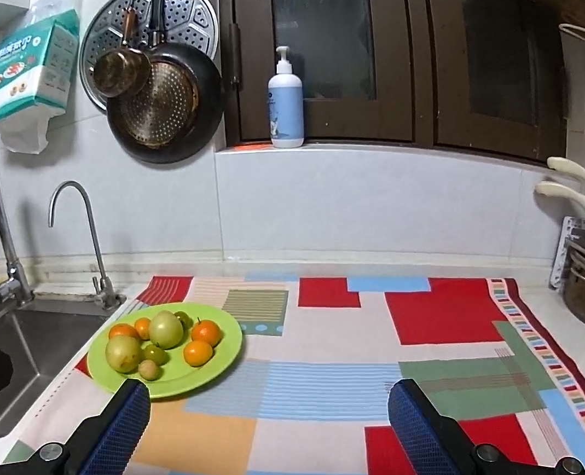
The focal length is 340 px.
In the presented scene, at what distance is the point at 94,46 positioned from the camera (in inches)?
19.89

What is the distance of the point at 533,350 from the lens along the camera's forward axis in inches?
15.60

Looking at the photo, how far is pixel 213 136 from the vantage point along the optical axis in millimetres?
565

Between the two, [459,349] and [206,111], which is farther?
[206,111]

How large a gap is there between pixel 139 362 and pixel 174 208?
0.324 m

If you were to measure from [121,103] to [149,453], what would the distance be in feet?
1.775

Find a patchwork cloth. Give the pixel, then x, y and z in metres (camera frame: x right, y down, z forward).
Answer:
(318,434), at (0.029, 0.193, 0.293)

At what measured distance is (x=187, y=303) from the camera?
51.8 cm

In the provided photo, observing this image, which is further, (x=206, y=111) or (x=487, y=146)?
(x=487, y=146)

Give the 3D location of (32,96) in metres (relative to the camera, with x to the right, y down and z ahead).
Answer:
(-0.446, -0.273, 0.426)

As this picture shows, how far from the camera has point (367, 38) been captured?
0.567 metres

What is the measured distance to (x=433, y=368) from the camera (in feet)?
1.261

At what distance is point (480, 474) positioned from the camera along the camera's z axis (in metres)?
0.058

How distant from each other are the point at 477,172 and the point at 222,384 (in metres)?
0.558

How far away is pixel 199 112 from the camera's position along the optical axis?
1.703 ft

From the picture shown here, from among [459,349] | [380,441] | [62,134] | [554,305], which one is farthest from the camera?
[62,134]

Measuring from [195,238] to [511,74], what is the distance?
2.477 feet

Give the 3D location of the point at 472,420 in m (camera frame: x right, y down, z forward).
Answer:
(0.203, 0.191, 0.291)
